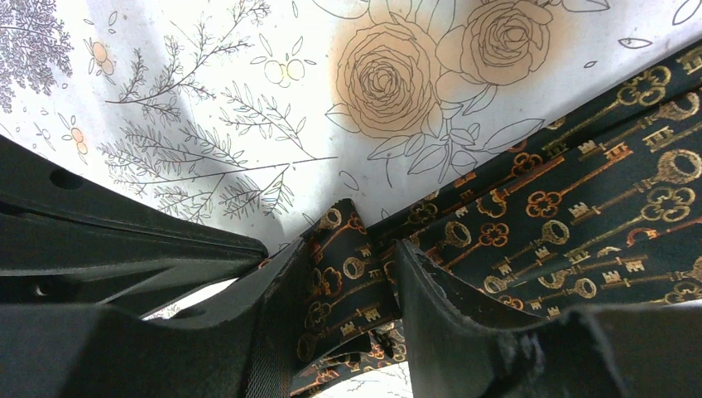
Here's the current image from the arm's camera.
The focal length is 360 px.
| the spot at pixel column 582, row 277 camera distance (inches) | 5 |
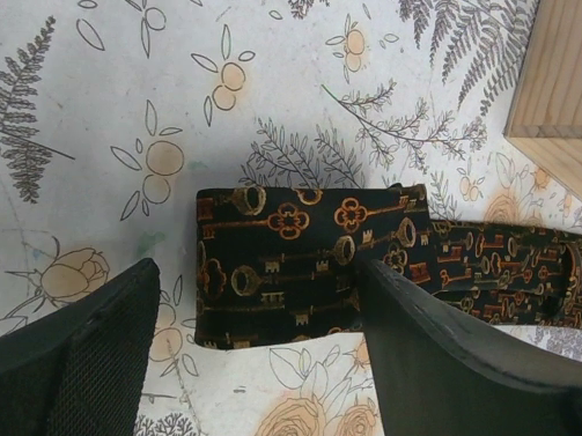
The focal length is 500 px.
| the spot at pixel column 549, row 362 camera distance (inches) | 3 |
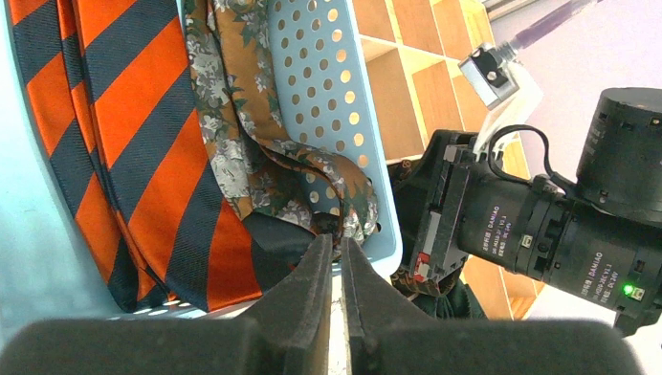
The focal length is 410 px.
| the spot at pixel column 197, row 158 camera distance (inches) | 10 |
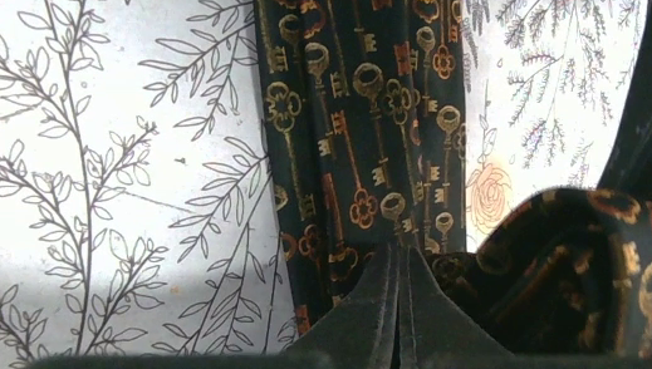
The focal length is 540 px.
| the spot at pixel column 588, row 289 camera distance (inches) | 4 |
